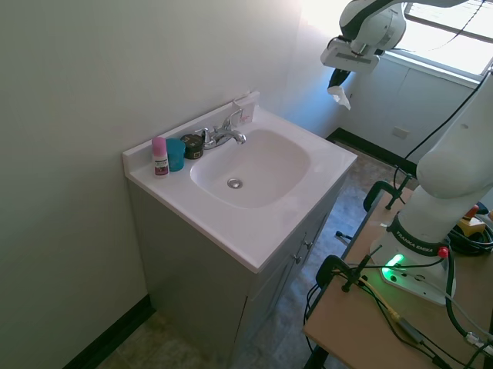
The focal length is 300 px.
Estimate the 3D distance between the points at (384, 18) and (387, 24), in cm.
1.6
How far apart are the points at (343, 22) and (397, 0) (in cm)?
15.4
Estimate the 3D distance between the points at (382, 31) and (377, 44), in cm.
4.2
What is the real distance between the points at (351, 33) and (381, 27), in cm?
7.7
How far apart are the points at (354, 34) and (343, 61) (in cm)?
17.6
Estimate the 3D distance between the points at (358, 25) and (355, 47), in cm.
15.5
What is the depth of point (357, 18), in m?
0.77
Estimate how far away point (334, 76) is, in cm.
105.0
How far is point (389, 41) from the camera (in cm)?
82.0
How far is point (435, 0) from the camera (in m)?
0.64
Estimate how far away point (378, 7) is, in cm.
71.6
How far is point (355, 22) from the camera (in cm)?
78.1
